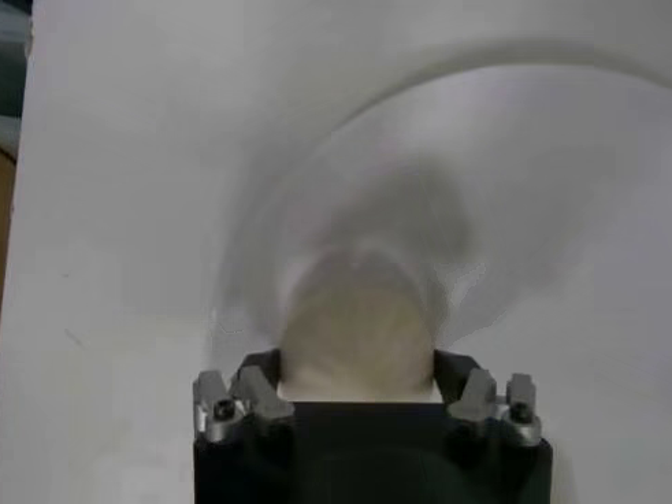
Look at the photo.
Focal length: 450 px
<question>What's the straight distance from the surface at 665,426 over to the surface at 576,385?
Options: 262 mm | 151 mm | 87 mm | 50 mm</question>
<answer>50 mm</answer>
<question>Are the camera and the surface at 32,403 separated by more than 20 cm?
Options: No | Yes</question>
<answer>Yes</answer>
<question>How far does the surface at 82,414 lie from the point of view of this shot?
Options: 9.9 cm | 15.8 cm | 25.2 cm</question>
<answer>25.2 cm</answer>
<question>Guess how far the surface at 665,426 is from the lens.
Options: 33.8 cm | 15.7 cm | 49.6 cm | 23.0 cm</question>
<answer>23.0 cm</answer>
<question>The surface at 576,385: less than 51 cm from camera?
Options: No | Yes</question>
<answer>Yes</answer>
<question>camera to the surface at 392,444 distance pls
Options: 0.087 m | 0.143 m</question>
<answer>0.143 m</answer>
